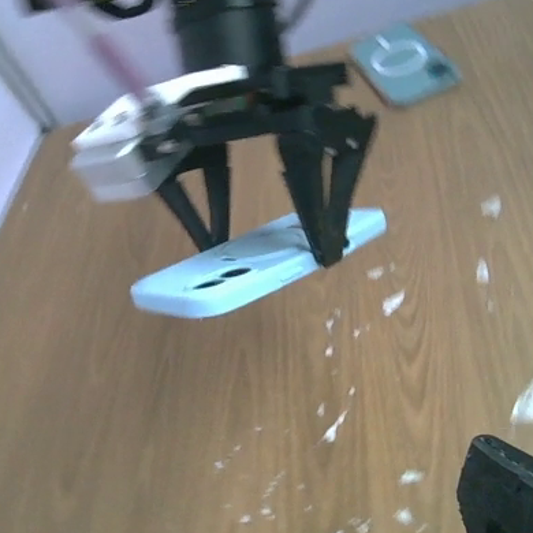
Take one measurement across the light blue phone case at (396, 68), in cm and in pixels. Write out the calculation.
Actual size ~ 7.8 cm
Endpoints: (370, 82), (436, 49)
Size in pixels = sqrt((436 - 370)**2 + (82 - 49)**2) = 74 px
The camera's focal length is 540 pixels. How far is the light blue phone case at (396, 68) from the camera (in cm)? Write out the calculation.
Distance = focal length * actual size / size in pixels = 540 * 7.8 / 74 = 56.9 cm
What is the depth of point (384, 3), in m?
0.690
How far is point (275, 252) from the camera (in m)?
0.285
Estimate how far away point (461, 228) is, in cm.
43.9
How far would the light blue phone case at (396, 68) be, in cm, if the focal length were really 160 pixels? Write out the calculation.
Distance = focal length * actual size / size in pixels = 160 * 7.8 / 74 = 16.9 cm
